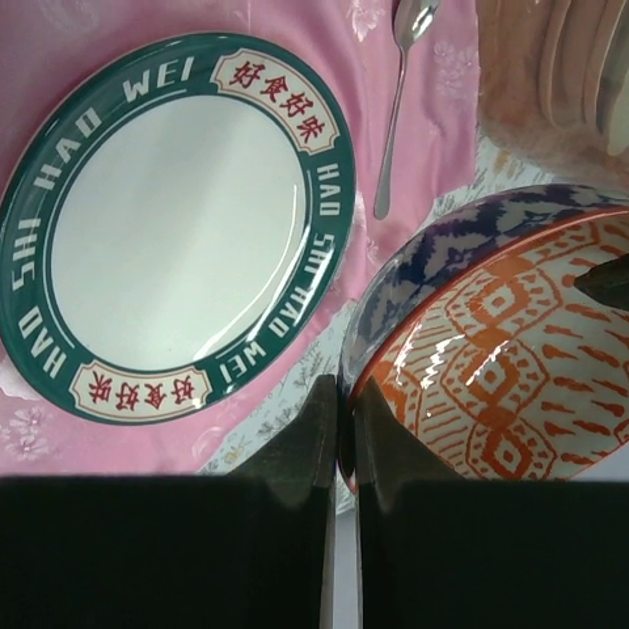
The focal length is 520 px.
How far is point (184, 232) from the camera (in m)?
0.253
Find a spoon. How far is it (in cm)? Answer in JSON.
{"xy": [414, 26], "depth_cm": 30.1}
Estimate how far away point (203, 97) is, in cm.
22.2
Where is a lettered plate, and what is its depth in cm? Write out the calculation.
Position in the image: (176, 216)
Edge pixels: (67, 410), (275, 46)
Span in the image = √((275 − 67)² + (410 − 46)²) = 419 px
Real span ≈ 18.6 cm
Distance from the camera = focal length × real span / span in the image = 520 × 18.6 / 419 = 23.1 cm
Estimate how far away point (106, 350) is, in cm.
25.0
